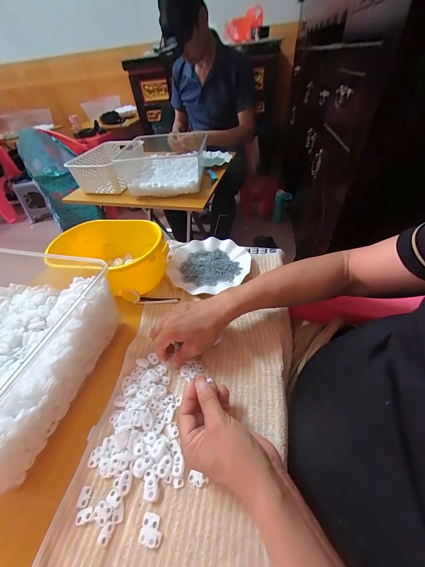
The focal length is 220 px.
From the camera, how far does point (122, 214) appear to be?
1343mm

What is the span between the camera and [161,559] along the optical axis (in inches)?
8.94

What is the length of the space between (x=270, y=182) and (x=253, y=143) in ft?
1.170

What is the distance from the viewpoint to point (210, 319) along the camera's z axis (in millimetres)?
326

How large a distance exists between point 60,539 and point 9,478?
8.8cm

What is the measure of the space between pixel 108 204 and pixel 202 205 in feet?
1.193

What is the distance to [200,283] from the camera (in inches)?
18.83

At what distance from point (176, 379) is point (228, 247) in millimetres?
325

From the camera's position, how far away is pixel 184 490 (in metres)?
0.261

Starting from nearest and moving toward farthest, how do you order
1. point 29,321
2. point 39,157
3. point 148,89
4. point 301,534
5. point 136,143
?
point 301,534 < point 29,321 < point 136,143 < point 39,157 < point 148,89

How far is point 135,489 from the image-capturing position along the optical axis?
0.265 metres

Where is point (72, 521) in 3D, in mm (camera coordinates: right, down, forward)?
(-157, 267, 250)

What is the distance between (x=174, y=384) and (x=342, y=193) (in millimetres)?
1532

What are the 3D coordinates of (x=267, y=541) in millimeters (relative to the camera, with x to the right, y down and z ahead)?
(47, 219, 188)

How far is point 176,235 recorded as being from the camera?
1497 mm

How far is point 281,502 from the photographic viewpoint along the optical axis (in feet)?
0.648

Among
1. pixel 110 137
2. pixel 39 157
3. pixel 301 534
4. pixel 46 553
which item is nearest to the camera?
pixel 301 534

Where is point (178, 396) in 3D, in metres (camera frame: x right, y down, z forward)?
(-0.052, 0.170, 0.333)

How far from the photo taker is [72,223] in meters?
1.387

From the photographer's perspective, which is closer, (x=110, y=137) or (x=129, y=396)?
(x=129, y=396)

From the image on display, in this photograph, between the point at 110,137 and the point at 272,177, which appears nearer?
the point at 272,177

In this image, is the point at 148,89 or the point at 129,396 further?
the point at 148,89

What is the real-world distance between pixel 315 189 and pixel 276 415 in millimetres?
1646
